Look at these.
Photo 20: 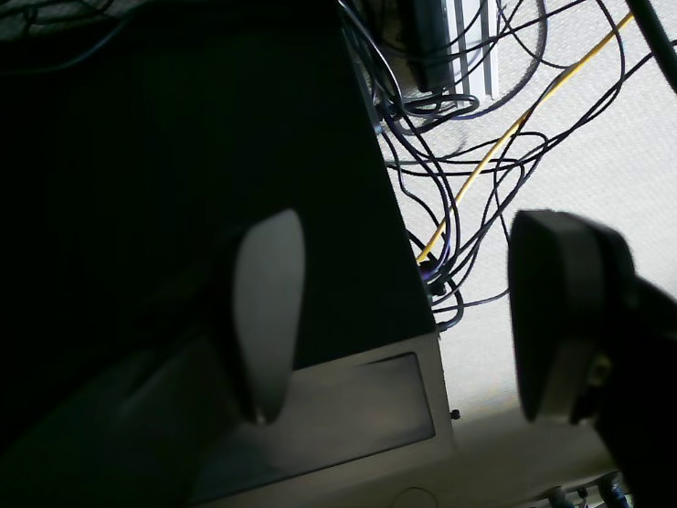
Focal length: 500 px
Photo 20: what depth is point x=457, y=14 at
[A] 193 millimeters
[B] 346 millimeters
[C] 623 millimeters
[C] 623 millimeters
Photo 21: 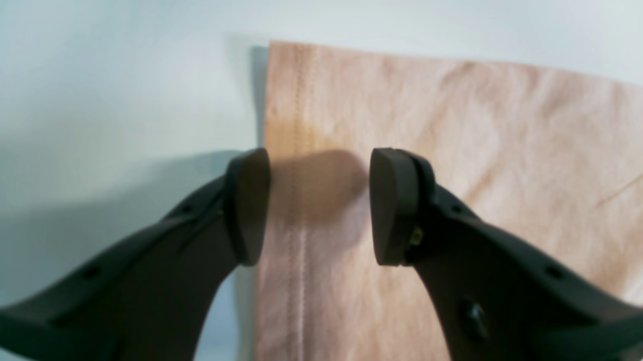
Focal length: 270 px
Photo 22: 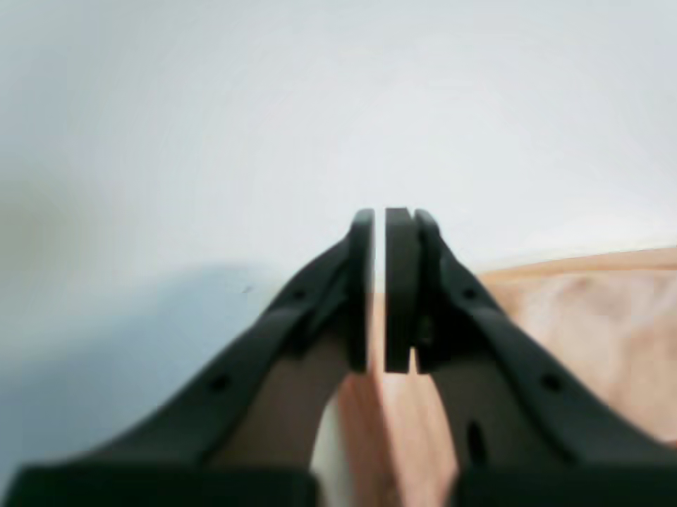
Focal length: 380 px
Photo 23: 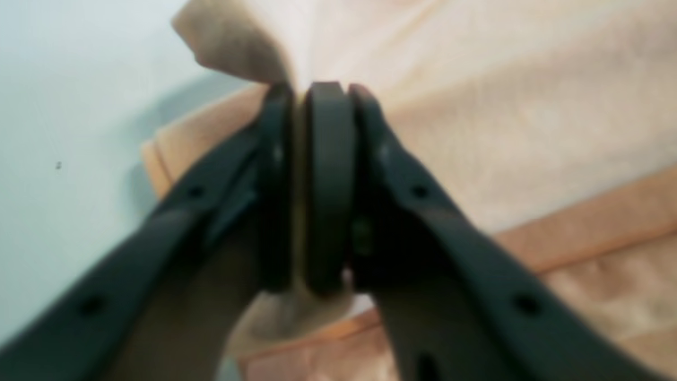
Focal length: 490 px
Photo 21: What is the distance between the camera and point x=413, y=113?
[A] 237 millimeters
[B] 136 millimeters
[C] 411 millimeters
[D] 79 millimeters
[B] 136 millimeters
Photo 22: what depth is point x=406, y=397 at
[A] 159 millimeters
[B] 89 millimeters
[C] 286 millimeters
[A] 159 millimeters
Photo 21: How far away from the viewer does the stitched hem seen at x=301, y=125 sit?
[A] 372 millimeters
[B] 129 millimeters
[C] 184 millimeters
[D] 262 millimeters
[B] 129 millimeters
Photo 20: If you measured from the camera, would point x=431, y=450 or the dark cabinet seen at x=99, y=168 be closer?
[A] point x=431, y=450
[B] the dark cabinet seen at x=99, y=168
[A] point x=431, y=450
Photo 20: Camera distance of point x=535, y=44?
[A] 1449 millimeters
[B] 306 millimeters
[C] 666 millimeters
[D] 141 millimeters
[C] 666 millimeters
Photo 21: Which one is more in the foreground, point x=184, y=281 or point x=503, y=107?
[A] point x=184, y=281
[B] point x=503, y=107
[A] point x=184, y=281
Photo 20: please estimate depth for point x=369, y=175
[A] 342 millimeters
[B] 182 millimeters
[A] 342 millimeters
